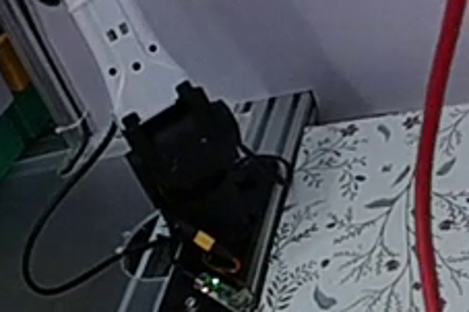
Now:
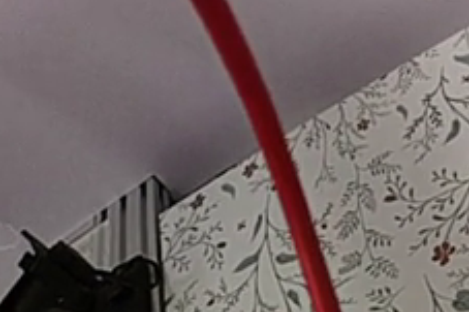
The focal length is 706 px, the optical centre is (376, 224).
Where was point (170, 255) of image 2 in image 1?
[304, 167]
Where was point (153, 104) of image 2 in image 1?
[343, 24]
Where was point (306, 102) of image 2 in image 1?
out of view
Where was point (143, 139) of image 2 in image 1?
[318, 52]
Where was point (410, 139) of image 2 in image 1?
out of view
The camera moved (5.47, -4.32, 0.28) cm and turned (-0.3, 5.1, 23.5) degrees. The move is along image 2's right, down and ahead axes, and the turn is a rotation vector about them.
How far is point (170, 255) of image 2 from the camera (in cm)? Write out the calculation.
In image 1: (304, 167)
Lens distortion: too large to triangulate
Depth: about 65.8 cm
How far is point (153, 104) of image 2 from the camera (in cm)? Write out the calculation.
In image 1: (343, 24)
Lens distortion: too large to triangulate
Depth: about 69.7 cm
